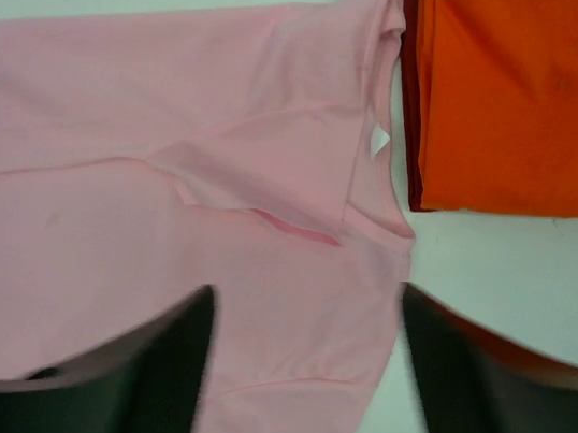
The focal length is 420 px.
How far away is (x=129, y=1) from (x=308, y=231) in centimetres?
23.3

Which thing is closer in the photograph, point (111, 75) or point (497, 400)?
point (497, 400)

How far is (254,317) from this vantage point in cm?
36.0

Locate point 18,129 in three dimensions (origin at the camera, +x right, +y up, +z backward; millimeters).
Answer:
(-215, 69, -349)

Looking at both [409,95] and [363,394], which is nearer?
[409,95]

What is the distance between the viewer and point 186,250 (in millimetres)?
356

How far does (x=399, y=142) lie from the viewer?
0.355m

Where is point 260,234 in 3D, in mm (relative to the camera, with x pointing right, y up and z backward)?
(-24, -16, -357)

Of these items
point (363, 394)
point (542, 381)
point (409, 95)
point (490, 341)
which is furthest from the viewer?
point (363, 394)

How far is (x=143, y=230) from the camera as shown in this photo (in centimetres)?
35.4

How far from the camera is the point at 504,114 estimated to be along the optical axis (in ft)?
0.984

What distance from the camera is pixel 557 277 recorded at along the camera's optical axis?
36.3 centimetres

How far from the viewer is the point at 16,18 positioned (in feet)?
1.131

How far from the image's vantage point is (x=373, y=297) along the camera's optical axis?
36.2 cm

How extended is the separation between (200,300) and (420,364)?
0.221 feet

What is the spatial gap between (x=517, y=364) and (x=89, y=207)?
1.136ft

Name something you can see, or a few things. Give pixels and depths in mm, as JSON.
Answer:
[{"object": "folded orange-red t-shirt", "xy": [530, 87], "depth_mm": 298}, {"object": "pink t-shirt", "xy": [176, 183], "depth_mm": 354}]

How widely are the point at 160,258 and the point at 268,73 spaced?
17.6 centimetres
